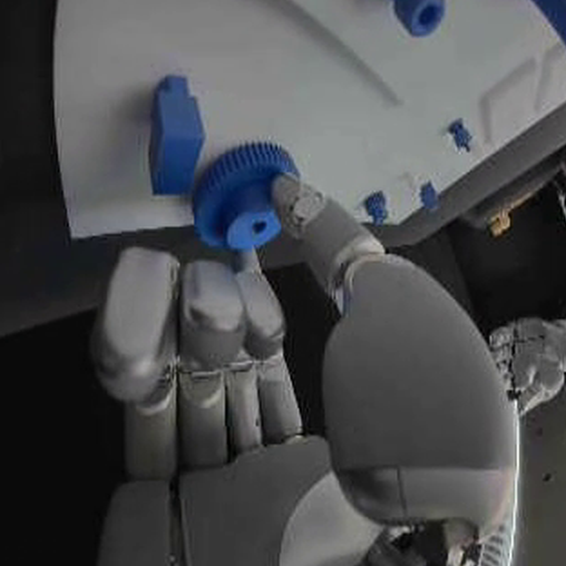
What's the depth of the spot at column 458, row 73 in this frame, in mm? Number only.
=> 98
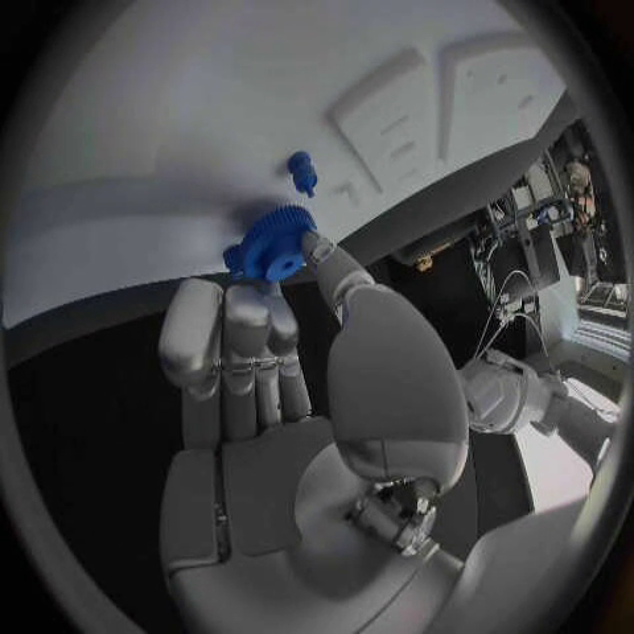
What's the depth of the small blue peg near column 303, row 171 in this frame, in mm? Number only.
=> 83
